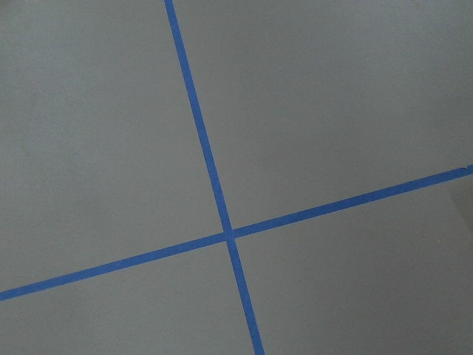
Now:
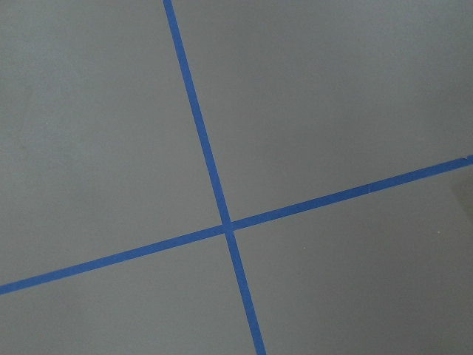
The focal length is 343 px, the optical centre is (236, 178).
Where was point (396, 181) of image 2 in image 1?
[396, 190]
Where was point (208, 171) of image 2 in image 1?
[210, 178]
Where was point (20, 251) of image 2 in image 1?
[23, 257]
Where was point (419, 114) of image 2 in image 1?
[420, 123]
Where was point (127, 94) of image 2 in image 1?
[130, 102]
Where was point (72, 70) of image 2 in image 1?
[76, 78]
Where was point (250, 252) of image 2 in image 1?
[251, 260]
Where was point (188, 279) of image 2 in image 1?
[189, 286]
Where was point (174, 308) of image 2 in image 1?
[176, 314]
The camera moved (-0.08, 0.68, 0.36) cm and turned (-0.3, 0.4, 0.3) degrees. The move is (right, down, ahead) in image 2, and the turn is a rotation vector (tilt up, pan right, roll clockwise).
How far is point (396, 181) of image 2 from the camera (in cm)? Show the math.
Match in image 1: (396, 190)
Lens distortion: small
Corrected for the turn = (396, 190) rotated by (0.3, -0.4, -0.3) degrees = (393, 187)
Disparity in y = 187 - 181 = 6 px, too small to triangulate
Depth by eye: about 37.5 cm
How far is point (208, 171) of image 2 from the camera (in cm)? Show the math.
Match in image 1: (210, 178)
Lens distortion: small
Corrected for the turn = (210, 178) rotated by (0.3, -0.4, -0.3) degrees = (208, 176)
Disparity in y = 176 - 171 = 5 px, too small to triangulate
Depth by eye: about 39.3 cm
